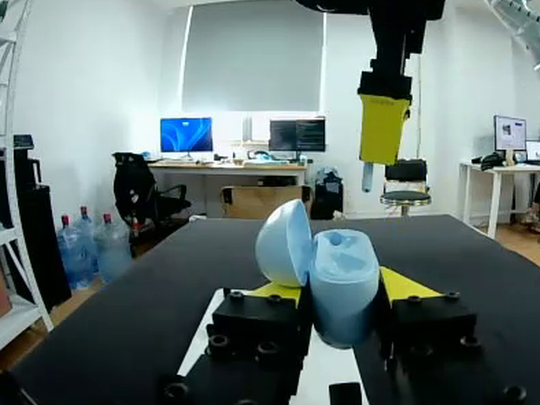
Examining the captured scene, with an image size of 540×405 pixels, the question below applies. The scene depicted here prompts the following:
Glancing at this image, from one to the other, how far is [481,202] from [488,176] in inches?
11.30

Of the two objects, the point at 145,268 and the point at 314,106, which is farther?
the point at 314,106

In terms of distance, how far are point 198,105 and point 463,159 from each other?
2901 mm

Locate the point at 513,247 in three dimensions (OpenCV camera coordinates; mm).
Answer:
(1970, 473, 1766)

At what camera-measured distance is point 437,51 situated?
94.58 inches

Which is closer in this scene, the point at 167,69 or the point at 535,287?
the point at 535,287

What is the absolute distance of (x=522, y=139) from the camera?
2.03m

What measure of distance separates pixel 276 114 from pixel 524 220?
294.1 centimetres

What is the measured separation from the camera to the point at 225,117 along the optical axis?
3012mm

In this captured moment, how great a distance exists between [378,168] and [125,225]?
2.34 meters

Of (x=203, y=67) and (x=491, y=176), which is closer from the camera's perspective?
(x=491, y=176)

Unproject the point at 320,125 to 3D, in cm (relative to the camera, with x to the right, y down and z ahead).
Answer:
(45.7, -71.5, 260.0)

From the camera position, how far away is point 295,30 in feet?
8.80

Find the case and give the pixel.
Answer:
(343, 299)

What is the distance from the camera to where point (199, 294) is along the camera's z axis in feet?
1.24

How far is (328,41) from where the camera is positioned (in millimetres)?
2646

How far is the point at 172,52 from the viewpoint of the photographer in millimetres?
2944

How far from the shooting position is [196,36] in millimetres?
2877
